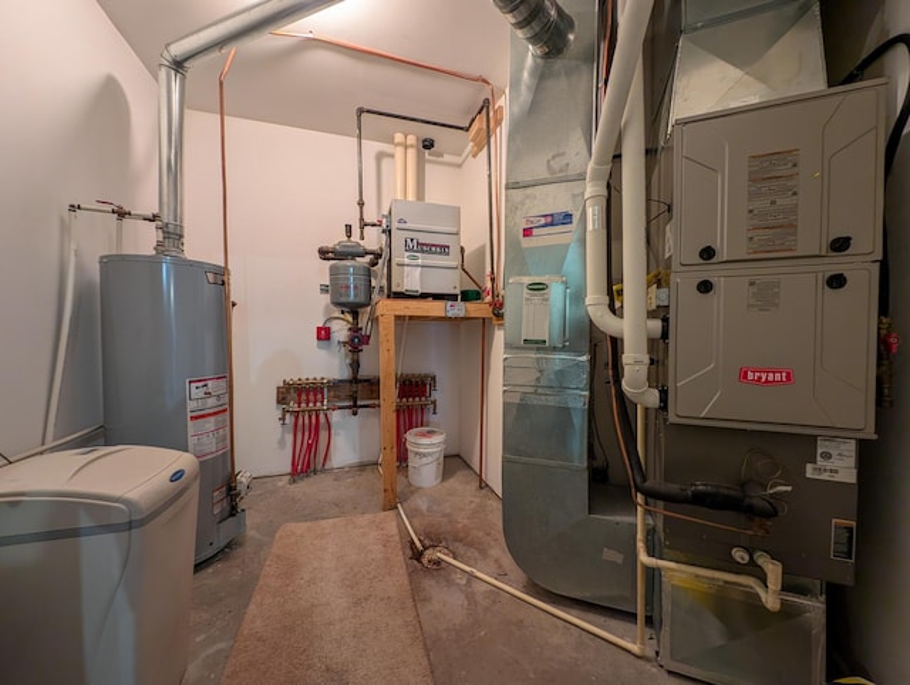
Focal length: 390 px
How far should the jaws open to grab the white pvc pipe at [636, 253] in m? 0.07 metres, roughly.
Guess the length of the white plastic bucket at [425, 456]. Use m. around 0.36 metres
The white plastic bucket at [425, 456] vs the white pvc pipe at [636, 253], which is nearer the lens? the white pvc pipe
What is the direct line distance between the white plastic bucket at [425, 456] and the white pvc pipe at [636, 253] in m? Somewhere around 1.70 metres.
